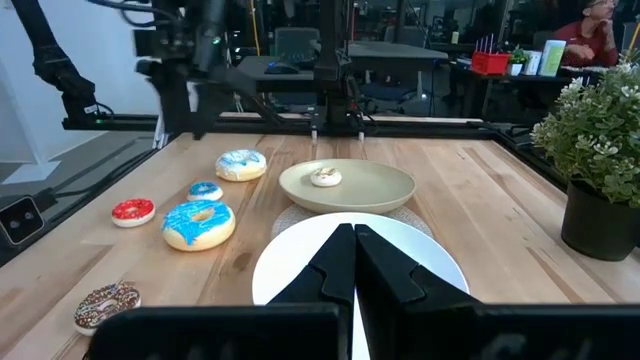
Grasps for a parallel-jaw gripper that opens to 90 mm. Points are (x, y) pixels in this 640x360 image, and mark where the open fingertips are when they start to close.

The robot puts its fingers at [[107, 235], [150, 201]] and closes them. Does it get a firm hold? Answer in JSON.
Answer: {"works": true}

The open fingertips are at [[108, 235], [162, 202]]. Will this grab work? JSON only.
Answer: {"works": true}

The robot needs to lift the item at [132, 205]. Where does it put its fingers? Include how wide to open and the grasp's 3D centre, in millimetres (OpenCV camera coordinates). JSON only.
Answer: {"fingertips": [[104, 224], [164, 209]], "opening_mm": 70, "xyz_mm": [-248, 46, 423]}

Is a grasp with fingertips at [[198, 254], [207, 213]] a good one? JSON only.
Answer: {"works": true}

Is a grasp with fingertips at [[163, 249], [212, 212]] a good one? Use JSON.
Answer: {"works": true}

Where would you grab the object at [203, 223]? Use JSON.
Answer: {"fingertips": [[160, 240], [238, 224]]}

